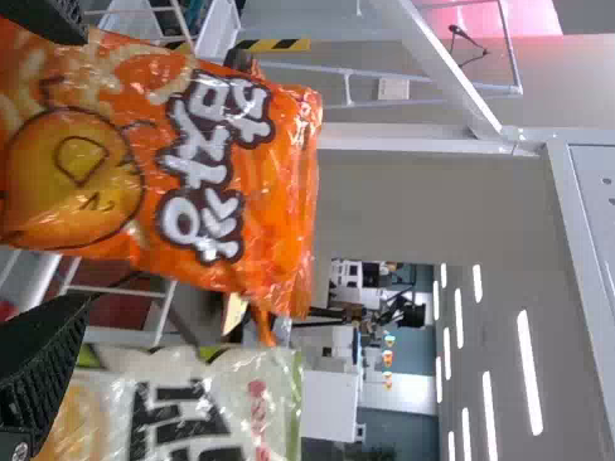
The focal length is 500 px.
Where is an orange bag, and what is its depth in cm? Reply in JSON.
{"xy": [120, 147], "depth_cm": 27.1}
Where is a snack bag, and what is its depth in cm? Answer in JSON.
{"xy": [182, 408], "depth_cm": 23.9}
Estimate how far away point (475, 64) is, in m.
1.861
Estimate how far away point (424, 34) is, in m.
0.297
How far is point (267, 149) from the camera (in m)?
0.314
